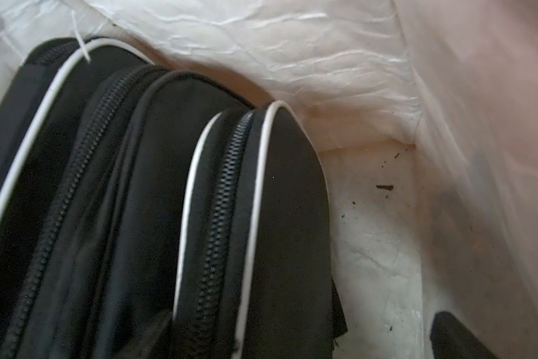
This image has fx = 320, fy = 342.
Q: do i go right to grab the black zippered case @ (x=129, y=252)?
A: no
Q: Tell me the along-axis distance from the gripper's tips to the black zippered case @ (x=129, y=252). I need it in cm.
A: 1.4
